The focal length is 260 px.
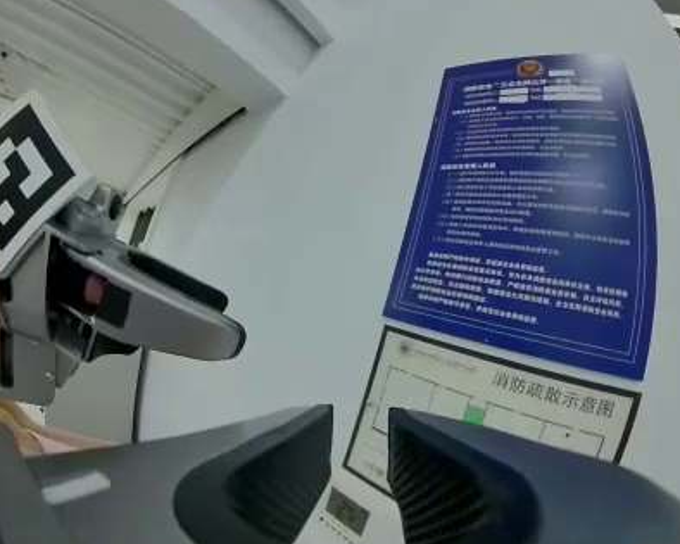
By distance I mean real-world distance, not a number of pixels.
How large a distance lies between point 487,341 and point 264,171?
685 millimetres

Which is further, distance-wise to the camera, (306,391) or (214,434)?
(306,391)

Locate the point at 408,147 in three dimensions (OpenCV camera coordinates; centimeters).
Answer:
(10.6, -20.1, 38.8)

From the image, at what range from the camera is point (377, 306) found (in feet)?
1.13

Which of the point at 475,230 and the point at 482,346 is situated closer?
the point at 482,346

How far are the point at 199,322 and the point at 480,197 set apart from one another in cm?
31.7

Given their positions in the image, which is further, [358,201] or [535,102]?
[358,201]

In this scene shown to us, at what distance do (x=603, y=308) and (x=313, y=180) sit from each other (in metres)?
0.52

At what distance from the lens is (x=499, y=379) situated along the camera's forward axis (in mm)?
226

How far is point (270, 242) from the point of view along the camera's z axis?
570 mm

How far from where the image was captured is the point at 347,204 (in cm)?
44.0

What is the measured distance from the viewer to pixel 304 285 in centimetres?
45.4

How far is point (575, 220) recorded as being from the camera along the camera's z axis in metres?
0.21

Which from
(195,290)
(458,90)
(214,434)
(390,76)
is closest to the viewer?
(214,434)

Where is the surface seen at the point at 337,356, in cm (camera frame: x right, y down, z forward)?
(-0.5, 12.2, 36.5)

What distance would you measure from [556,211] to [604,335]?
0.14 metres

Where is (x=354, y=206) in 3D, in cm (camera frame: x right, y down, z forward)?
(2.3, -11.0, 42.8)

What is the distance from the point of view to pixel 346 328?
0.37 m

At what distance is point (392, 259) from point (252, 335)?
33.6 cm

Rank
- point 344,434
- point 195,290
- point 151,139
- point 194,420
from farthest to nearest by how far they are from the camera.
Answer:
point 151,139
point 194,420
point 344,434
point 195,290

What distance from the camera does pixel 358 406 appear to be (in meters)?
0.32

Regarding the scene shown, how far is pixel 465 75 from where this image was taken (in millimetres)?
354

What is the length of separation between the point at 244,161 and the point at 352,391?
2.657ft
